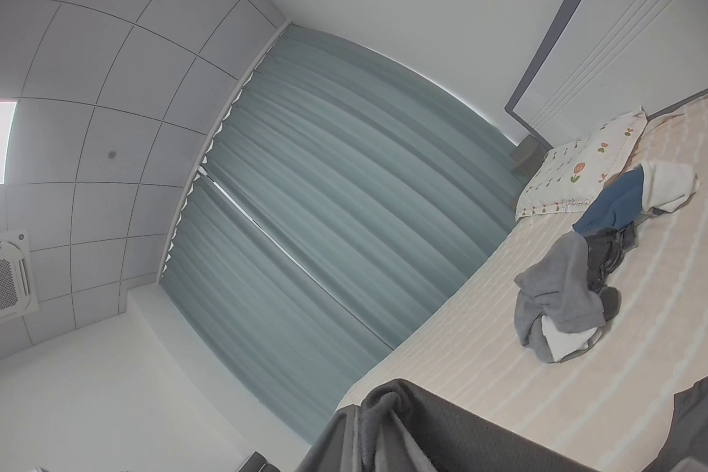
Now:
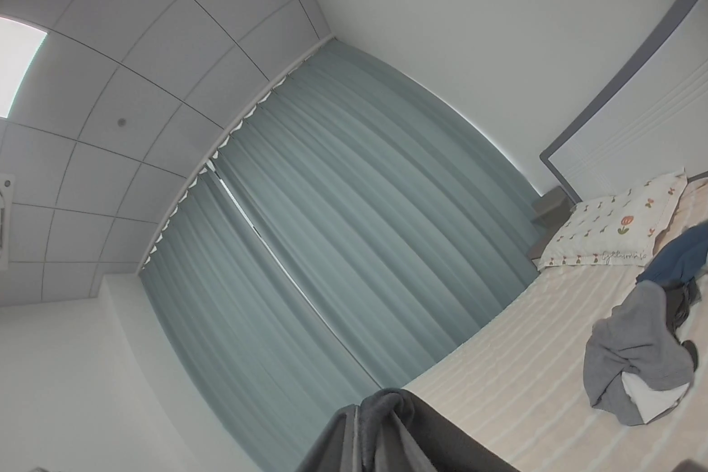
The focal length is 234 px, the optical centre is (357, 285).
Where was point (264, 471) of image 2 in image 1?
[302, 436]
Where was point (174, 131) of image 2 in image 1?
[161, 149]
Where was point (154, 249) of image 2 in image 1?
[168, 257]
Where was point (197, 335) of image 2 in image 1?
[223, 325]
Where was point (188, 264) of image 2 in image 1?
[201, 264]
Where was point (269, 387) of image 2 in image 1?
[293, 359]
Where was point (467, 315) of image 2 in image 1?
[456, 270]
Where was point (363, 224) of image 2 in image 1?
[349, 200]
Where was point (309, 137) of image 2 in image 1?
[286, 127]
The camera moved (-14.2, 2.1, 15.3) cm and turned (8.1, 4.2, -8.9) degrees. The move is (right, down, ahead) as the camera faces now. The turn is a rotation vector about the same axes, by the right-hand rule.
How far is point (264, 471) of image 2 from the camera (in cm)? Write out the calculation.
Match in image 1: (302, 436)
Lens distortion: too large to triangulate
Depth by eye: about 188.7 cm
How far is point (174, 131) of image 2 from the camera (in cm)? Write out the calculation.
Match in image 1: (161, 149)
Lens distortion: too large to triangulate
Depth by eye: about 138.8 cm
